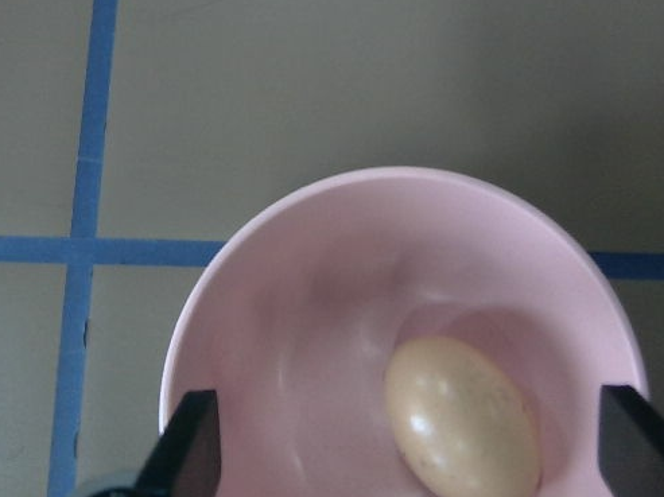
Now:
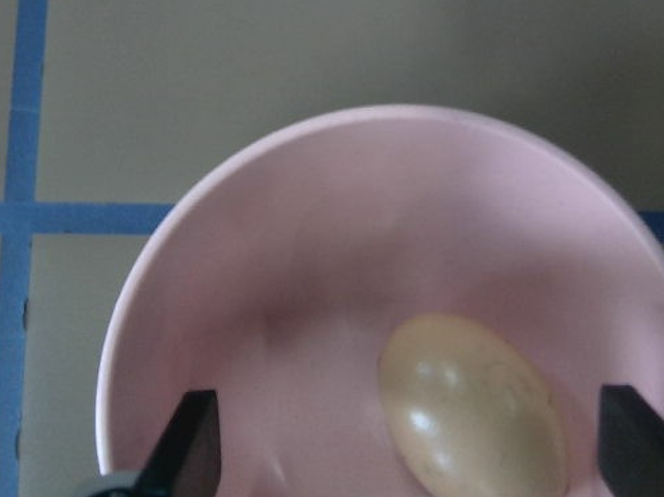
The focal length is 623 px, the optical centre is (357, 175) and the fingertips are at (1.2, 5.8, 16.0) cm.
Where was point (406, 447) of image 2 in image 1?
[406, 444]
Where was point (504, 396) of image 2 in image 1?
[486, 403]
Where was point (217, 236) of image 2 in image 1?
[256, 268]
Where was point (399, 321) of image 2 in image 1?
[401, 341]
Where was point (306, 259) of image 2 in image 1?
[326, 287]
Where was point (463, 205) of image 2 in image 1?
[455, 245]
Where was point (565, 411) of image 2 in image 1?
[536, 417]
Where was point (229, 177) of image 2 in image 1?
[267, 222]
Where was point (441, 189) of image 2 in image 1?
[436, 232]
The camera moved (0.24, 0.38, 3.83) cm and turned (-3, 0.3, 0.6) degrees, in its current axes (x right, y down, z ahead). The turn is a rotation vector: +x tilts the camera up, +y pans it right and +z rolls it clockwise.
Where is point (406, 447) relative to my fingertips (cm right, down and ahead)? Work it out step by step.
In image 1: (406, 444)
Lens distortion: small
With the camera's turn undone = (406, 444) rotated by (3, -0.3, -0.6) degrees = (404, 406)
Disparity in y = 406 - 447 = -41 px
Pixels from centre = 406 - 175 = 231 px
Depth = (focal length × move down - pixels from centre × move ahead) / disparity = (623 × 0.38 - 231 × 3.83) / (-41) = (236.74 - 884.73) / (-41) = -647.99 / (-41) = 15.8 cm
Right of the camera = (x - centre x) × depth / focal length = (406 - 357) × 15.8 / 623 = 1.2 cm
Down from the camera = (y - centre y) × depth / focal length = (447 - 175) × 15.8 / 623 = 6.9 cm
Offset = (right, down, depth) - fingertips = (1.2, 6.9, 15.8) - (1.2, 5.8, 16.0) = (0.0, 1.1, -0.2) cm
Between the fingers? maybe
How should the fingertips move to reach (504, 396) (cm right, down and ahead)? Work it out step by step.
In image 1: (486, 403)
Lens distortion: small
With the camera's turn undone = (486, 403) rotated by (3, -0.3, -0.6) degrees = (483, 365)
Disparity in y = 365 - 396 = -31 px
Pixels from centre = 365 - 175 = 190 px
Depth = (focal length × move down - pixels from centre × move ahead) / disparity = (623 × 0.38 - 190 × 3.83) / (-31) = (236.74 - 727.7) / (-31) = -490.96 / (-31) = 15.8 cm
Right of the camera = (x - centre x) × depth / focal length = (504 - 357) × 15.8 / 623 = 3.7 cm
Down from the camera = (y - centre y) × depth / focal length = (396 - 175) × 15.8 / 623 = 5.6 cm
Offset = (right, down, depth) - fingertips = (3.7, 5.6, 15.8) - (1.2, 5.8, 16.0) = (2.5, -0.2, -0.2) cm
Between the fingers? maybe
